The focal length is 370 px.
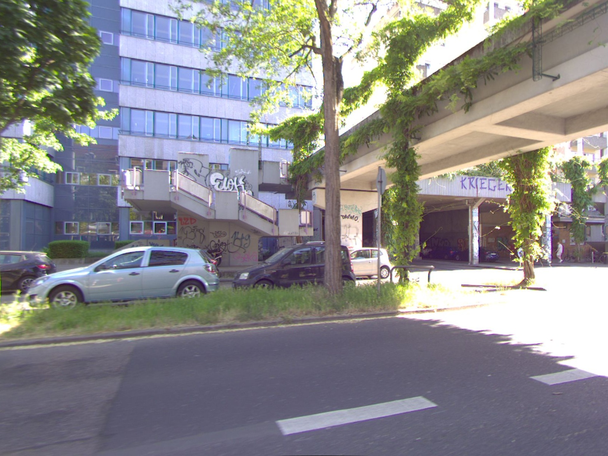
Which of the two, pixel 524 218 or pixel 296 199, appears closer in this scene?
pixel 524 218

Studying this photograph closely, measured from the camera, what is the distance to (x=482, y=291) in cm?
1020

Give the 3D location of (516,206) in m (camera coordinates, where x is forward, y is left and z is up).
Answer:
(13.88, -8.12, 0.80)

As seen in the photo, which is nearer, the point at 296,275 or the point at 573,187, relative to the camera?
the point at 296,275

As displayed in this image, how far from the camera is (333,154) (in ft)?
28.0

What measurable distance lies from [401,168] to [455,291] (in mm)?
4250

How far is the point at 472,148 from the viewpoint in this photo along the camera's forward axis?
47.8 feet

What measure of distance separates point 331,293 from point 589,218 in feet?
128

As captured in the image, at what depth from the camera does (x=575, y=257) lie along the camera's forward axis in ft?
100

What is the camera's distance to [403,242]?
11.8 m

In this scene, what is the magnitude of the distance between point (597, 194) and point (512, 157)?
23.5 metres

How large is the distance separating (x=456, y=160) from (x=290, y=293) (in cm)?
1082

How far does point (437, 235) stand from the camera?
4296cm

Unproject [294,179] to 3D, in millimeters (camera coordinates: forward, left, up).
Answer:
(22324, 506, 2758)

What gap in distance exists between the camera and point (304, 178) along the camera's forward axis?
74.5ft

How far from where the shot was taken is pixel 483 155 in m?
14.1

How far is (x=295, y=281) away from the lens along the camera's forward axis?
900 cm

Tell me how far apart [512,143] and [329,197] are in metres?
8.36

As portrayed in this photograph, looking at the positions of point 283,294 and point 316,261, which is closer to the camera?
point 283,294

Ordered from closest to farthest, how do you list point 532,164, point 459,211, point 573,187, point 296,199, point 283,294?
1. point 283,294
2. point 532,164
3. point 296,199
4. point 573,187
5. point 459,211

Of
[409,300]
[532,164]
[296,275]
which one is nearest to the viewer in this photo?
[409,300]

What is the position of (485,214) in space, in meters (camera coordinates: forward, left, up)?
(37.67, -18.83, 1.34)

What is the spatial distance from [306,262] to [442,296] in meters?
3.62
